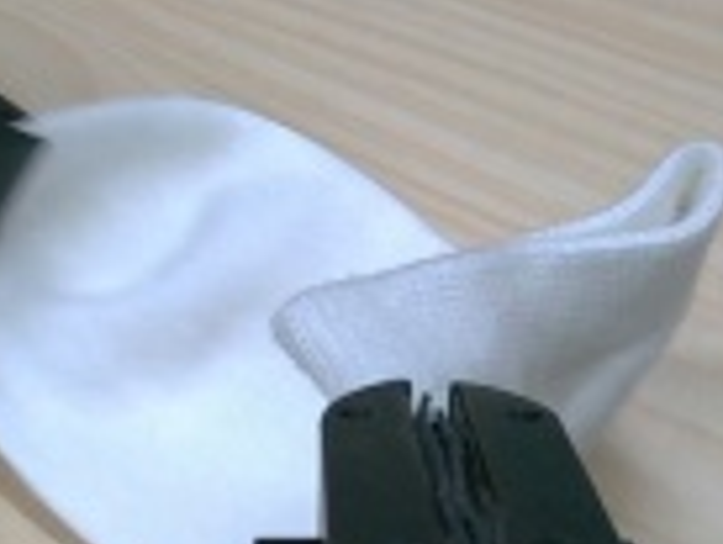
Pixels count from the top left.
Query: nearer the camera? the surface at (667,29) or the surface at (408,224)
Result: the surface at (408,224)
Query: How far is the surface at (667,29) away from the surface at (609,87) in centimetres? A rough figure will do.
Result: approx. 2 cm
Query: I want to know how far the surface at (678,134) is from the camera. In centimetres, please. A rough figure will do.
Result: approx. 23 cm
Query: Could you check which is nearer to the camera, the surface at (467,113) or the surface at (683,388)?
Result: the surface at (683,388)
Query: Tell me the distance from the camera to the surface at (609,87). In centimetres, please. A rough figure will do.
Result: approx. 24 cm
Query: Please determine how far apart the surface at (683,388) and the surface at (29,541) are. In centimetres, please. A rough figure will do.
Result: approx. 11 cm
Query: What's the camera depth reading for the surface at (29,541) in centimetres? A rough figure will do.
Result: approx. 18 cm
